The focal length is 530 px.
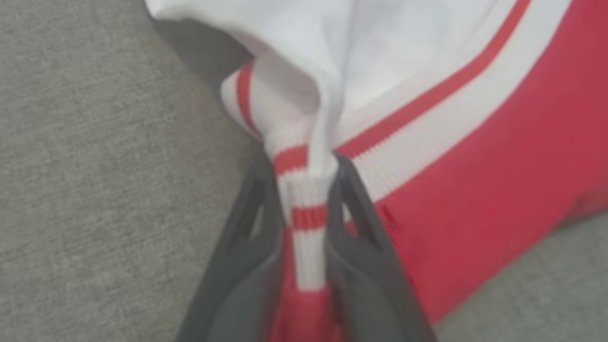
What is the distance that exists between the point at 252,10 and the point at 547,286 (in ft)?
0.306

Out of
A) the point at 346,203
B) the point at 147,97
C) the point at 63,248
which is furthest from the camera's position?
the point at 147,97

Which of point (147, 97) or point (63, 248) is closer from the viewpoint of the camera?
point (63, 248)

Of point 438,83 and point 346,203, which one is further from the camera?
point 438,83

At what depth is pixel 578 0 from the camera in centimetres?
15.3

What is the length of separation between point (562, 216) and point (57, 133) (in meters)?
0.124

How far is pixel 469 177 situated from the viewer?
0.398 ft

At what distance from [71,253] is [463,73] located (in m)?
0.102

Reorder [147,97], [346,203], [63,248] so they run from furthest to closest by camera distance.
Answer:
[147,97] → [63,248] → [346,203]

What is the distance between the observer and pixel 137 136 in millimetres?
131

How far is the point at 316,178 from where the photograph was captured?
0.095 metres

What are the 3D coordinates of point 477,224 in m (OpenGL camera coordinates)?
(0.039, -0.012, -0.120)

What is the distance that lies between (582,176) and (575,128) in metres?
0.013

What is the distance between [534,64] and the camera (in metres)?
0.138

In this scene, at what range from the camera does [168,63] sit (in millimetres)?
142

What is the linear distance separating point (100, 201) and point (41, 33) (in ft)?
0.189

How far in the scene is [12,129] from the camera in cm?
12.9

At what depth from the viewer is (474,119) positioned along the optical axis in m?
0.126

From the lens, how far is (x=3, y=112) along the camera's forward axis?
0.132 metres

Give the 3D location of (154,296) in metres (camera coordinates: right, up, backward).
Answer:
(-0.031, -0.026, -0.113)

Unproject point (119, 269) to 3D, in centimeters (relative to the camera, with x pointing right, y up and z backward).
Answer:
(-3.9, -2.1, -11.5)

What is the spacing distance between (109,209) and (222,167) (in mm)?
27

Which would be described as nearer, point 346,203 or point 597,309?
point 346,203
